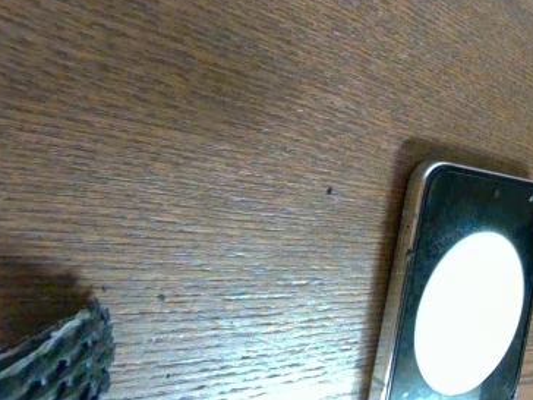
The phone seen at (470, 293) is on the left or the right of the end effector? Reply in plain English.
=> Hmm, right.
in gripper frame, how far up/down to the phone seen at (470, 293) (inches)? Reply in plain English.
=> You'd move 1.3 inches down.
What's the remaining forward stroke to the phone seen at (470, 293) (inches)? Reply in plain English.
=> 2.1 inches more.
